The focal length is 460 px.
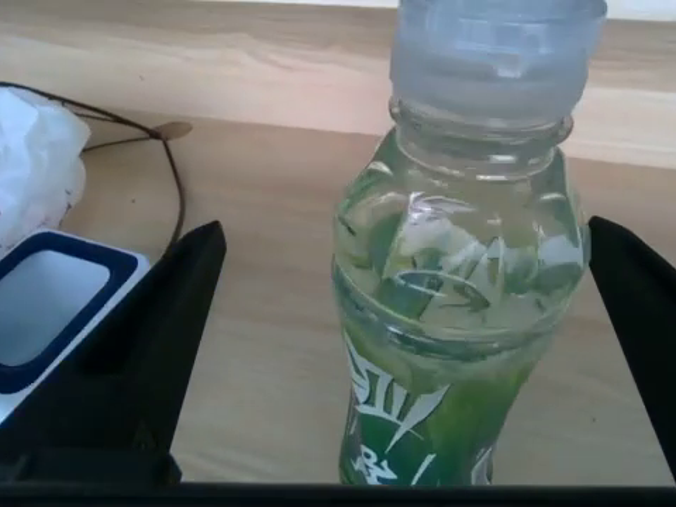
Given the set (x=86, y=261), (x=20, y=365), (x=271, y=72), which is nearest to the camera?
(x=20, y=365)

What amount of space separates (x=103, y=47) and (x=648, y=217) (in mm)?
600

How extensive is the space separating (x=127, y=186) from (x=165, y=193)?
4.4 cm

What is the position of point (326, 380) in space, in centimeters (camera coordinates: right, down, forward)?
(-0.6, 7.4, 27.0)

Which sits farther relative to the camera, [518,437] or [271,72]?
[271,72]

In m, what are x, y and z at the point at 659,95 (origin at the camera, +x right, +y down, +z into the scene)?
(0.283, -0.139, 0.380)

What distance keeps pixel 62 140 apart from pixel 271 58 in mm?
212

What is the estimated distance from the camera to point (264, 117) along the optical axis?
0.531m

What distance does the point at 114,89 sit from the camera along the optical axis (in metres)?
0.584

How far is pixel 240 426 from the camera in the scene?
0.253 meters

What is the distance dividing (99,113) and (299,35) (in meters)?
0.260

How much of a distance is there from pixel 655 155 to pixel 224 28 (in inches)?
17.57

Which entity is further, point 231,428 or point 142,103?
point 142,103

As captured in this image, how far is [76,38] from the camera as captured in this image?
55.9 cm

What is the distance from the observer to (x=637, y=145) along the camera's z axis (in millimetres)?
413

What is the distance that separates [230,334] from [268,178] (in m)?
0.189

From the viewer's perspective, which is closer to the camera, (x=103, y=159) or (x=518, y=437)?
(x=518, y=437)

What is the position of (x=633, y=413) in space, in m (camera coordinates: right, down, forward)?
(0.162, 0.088, 0.240)

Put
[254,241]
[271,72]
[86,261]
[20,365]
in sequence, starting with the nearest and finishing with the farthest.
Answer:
[20,365] → [86,261] → [254,241] → [271,72]

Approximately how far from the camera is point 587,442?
0.755ft

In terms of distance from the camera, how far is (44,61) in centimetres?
59.7

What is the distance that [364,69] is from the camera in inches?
18.17

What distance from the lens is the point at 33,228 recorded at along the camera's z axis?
1.210ft
